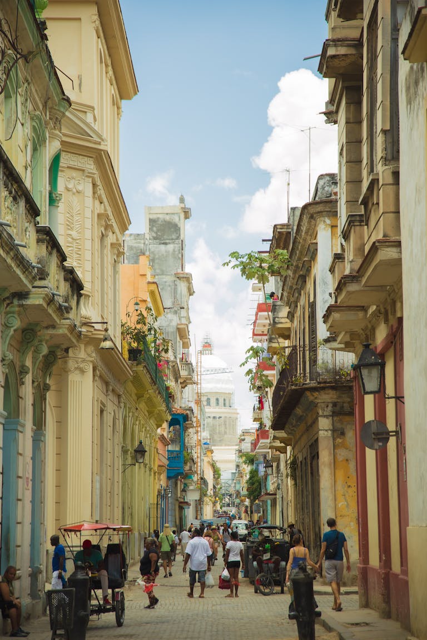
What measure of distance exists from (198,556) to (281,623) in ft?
18.3

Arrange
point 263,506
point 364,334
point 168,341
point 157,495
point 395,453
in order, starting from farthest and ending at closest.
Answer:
point 263,506 → point 157,495 → point 168,341 → point 364,334 → point 395,453

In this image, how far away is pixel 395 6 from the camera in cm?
1298

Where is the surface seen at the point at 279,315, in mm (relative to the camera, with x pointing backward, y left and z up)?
(-35656, -2373, 170)

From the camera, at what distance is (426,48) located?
30.3 ft

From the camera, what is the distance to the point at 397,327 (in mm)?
13758

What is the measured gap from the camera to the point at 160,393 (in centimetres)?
3966

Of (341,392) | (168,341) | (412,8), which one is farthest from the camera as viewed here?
(168,341)

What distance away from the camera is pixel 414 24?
348 inches

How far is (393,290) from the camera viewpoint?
45.2 feet

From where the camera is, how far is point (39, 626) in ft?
49.0

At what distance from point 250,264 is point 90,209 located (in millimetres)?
4774

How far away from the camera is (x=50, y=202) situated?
17.8 metres

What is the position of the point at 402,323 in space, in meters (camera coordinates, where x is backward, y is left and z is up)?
(-13.43, -2.56, -0.05)

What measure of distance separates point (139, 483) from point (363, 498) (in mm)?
20537

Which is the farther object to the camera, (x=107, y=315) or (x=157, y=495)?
(x=157, y=495)

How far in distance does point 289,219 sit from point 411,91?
23848 mm

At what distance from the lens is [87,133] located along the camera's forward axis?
23219 millimetres

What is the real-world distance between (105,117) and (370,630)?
1728 cm

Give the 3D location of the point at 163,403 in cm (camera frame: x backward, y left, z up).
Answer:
(-4203, 211, -353)

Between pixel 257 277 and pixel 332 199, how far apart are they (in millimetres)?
3357

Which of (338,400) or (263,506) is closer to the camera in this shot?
(338,400)

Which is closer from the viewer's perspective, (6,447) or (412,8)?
(412,8)
